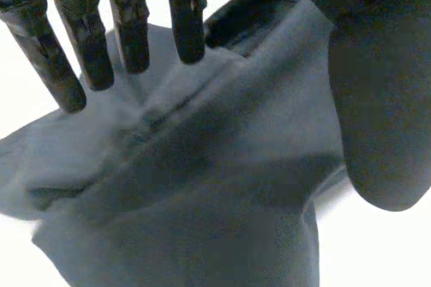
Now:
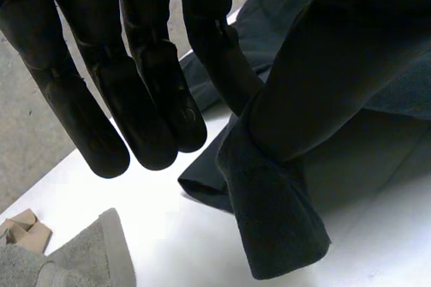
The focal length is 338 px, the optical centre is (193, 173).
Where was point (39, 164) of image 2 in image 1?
out of view
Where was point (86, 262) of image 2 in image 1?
out of view
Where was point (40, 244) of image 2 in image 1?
out of view
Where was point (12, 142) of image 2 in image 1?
out of view
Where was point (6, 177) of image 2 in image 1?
out of view
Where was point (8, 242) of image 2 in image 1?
out of view
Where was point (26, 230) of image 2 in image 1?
out of view
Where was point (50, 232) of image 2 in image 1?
out of view
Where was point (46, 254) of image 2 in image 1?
out of view
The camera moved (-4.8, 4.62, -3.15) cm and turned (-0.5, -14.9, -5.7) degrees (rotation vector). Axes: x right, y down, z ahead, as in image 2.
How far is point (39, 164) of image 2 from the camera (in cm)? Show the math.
Same point in image 1: out of view, so can't triangulate
Estimated depth ≈ 61.8 cm
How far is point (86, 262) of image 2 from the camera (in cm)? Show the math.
Same point in image 1: out of view, so can't triangulate
Estimated depth ≈ 32.1 cm
